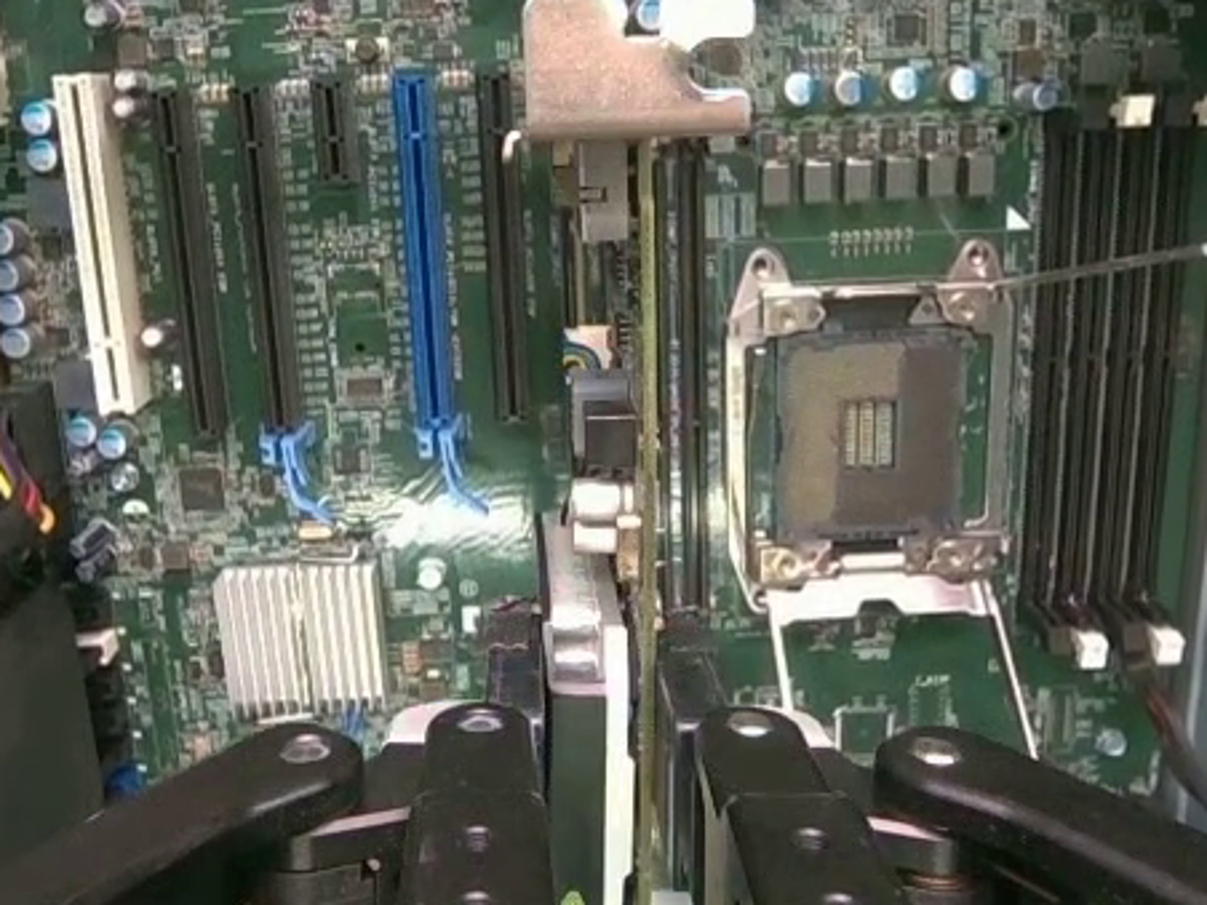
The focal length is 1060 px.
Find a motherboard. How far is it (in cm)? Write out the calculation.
Pixel: (367, 300)
Edge pixels: (1, 262), (1205, 282)
Size in pixels = √((1205 − 1)² + (282 − 262)²) = 1204 px
Physical size ≈ 31.5 cm
Distance = focal length × physical size ÷ size in pixels = 1060 × 31.5 ÷ 1204 = 27.7 cm
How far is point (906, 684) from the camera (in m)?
0.303
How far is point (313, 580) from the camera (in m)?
0.289
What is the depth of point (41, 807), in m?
0.250
